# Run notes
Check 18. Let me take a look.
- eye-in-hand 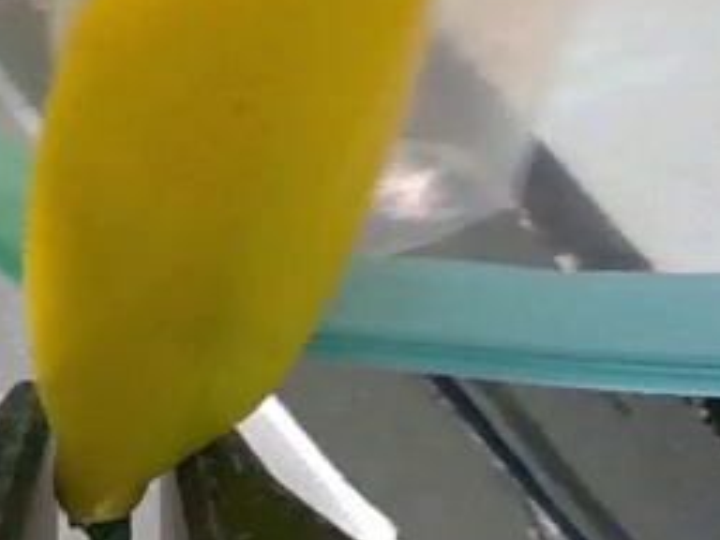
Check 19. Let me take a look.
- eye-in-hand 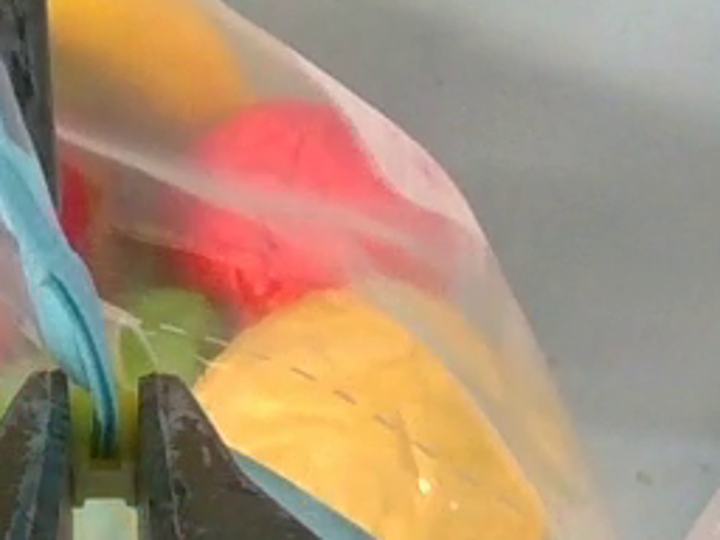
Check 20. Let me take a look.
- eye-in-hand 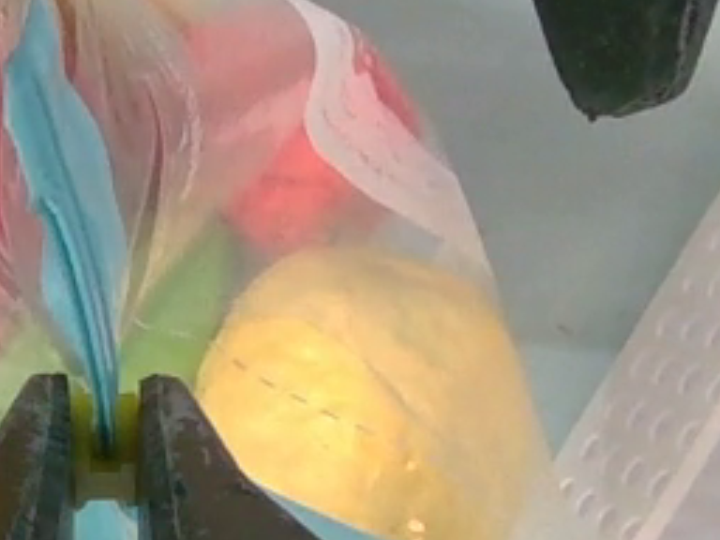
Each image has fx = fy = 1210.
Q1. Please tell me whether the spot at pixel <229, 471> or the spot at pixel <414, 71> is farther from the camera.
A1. the spot at pixel <414, 71>

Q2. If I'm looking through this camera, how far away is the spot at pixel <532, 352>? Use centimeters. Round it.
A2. 40 cm

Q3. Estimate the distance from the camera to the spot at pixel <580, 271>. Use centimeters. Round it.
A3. 40 cm

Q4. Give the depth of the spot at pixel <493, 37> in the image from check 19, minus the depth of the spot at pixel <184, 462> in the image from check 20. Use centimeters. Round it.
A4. 25 cm

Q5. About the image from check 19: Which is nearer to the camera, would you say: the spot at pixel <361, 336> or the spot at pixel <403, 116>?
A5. the spot at pixel <361, 336>

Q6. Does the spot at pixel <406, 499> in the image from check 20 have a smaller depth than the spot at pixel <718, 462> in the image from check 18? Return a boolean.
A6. true

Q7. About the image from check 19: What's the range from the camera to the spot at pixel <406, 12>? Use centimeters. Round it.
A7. 36 cm

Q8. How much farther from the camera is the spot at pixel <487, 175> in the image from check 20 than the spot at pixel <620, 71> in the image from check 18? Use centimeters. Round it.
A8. 9 cm

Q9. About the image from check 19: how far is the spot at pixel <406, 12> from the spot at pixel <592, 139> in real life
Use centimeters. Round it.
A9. 6 cm

